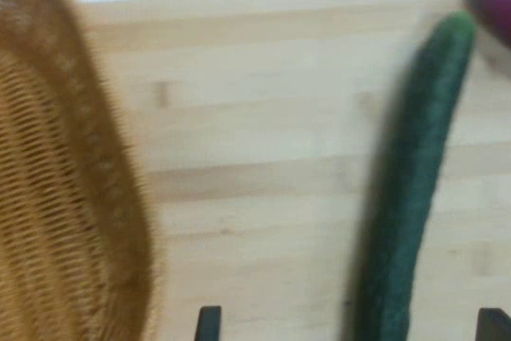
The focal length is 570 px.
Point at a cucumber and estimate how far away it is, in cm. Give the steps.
Location: (430, 97)
Opposite edges: (377, 204), (428, 214)
Size in pixels = sqrt((428 - 377)^2 + (214 - 204)^2) = 52 px
True size: about 3.5 cm
Distance = focal length * true size / size in pixels = 570 * 3.5 / 52 = 38.4 cm
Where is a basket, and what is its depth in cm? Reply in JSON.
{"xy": [54, 258], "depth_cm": 38.9}
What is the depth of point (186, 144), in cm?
41.7
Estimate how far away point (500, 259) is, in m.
0.404
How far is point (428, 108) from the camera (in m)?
0.399
